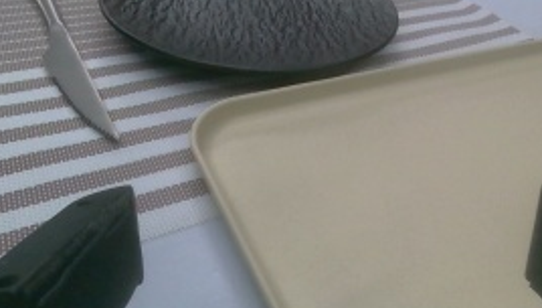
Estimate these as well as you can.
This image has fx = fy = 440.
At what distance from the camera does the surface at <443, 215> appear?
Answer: 20.7 centimetres
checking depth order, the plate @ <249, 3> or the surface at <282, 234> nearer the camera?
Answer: the surface at <282, 234>
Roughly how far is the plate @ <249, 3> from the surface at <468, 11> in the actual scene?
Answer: 19.9 centimetres
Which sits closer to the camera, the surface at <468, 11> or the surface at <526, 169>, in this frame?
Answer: the surface at <526, 169>
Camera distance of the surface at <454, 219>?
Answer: 20.5 centimetres
